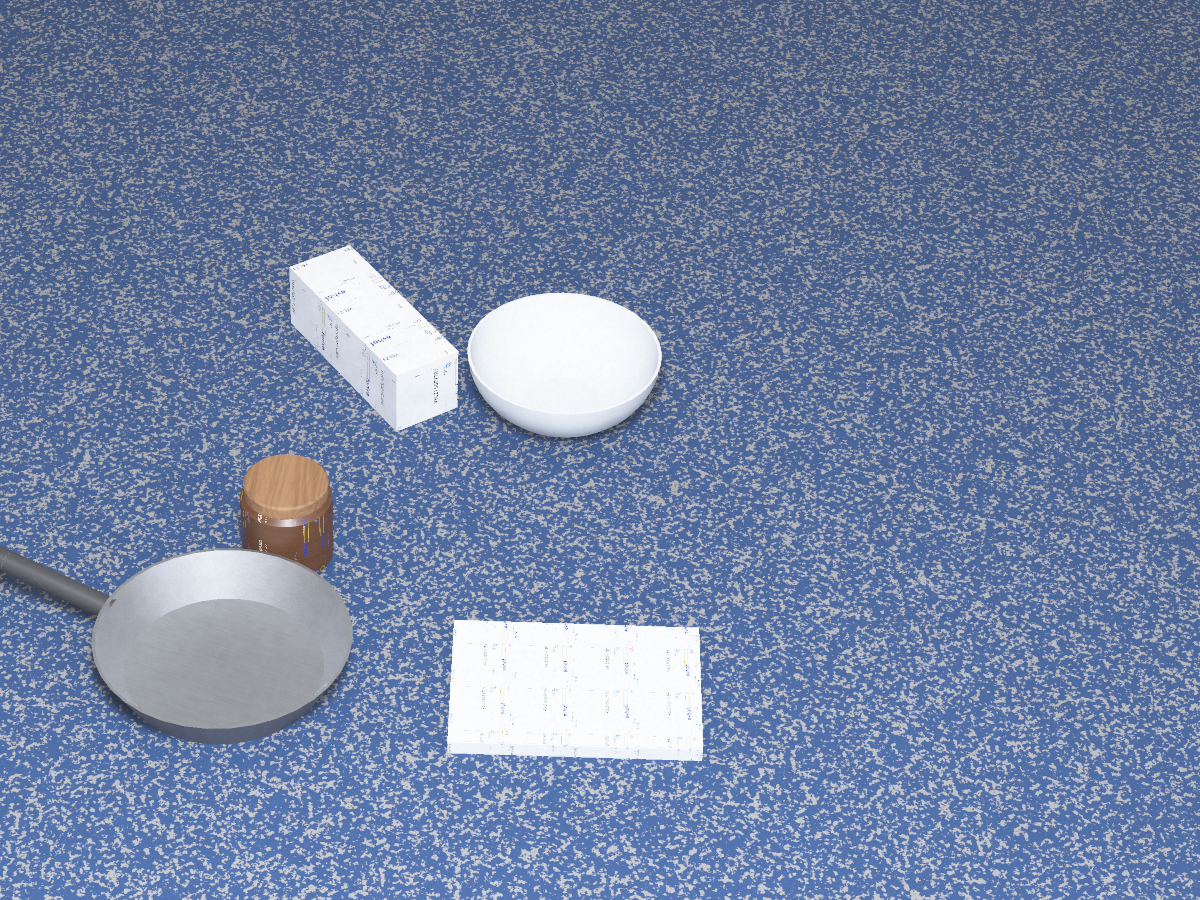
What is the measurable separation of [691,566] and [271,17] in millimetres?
1079

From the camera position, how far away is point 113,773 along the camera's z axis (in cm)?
271.7

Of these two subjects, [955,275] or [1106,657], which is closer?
[1106,657]

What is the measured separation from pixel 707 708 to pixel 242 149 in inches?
39.90

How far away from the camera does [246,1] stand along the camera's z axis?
3.701 meters

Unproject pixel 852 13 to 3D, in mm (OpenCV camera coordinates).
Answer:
(313, -541, 3740)

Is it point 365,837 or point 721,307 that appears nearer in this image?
point 365,837

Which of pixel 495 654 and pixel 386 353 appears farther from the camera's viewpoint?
pixel 386 353

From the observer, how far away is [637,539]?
2.985 meters

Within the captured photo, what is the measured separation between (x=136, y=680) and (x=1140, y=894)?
0.934 m

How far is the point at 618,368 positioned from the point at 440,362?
0.201 meters

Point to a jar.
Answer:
(288, 510)

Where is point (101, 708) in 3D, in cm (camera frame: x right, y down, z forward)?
(-45.9, 23.8, 277.8)

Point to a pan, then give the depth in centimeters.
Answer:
[211,639], 284.7 centimeters

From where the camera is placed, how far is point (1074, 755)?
278.5 cm

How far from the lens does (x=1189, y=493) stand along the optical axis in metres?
3.074

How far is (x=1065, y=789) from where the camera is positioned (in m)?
2.752

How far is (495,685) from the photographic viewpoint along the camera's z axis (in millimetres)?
2801

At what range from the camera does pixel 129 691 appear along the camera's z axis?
9.155ft
